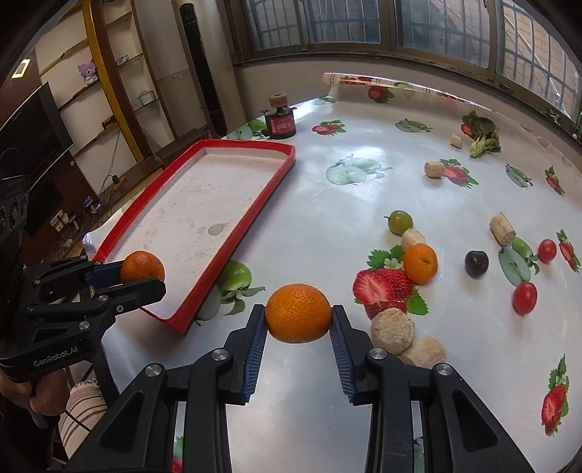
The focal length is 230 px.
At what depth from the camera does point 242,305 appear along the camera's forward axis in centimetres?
20.5

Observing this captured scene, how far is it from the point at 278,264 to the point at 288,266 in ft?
0.035

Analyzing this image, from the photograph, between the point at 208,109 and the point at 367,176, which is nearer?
the point at 367,176

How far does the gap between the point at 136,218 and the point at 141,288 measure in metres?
0.239

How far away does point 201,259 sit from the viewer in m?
0.247

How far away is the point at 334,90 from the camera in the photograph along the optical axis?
1.882ft

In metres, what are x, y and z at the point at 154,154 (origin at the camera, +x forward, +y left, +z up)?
(1.710, 1.236, 0.758)

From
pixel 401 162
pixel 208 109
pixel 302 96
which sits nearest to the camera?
pixel 401 162

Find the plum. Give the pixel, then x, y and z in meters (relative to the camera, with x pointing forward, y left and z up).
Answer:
[476, 262], at (0.170, -0.184, -0.022)

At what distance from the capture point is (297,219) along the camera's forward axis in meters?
0.270

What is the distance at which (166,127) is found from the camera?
168.6cm

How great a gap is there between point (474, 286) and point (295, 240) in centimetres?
20.2

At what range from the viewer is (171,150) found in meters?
1.358

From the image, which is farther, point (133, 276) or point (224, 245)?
point (224, 245)

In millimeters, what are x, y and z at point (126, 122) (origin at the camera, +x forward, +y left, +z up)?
(1376, 1386, 993)

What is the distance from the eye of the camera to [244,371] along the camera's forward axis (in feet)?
0.228

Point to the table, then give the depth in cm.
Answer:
[328,235], 24.7 cm

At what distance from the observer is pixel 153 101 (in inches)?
57.07

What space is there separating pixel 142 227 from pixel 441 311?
0.398 meters
